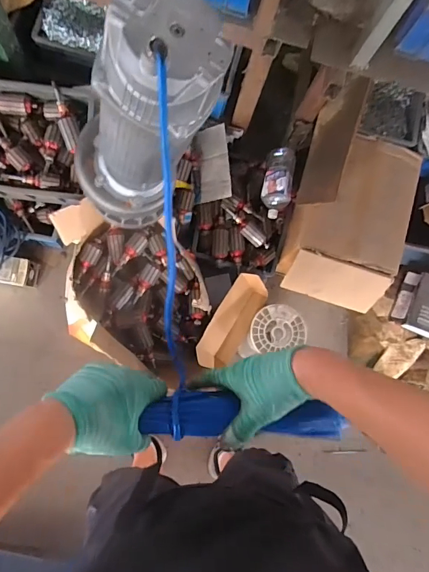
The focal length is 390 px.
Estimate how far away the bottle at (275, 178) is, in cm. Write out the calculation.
Edges: (280, 147), (274, 219)
Real size ~ 24.4 cm
Apparent size = sqrt((280 - 274)**2 + (219 - 147)**2) = 72 px
Depth = focal length * real size / apparent size = 390 * 24.4 / 72 = 132.2 cm
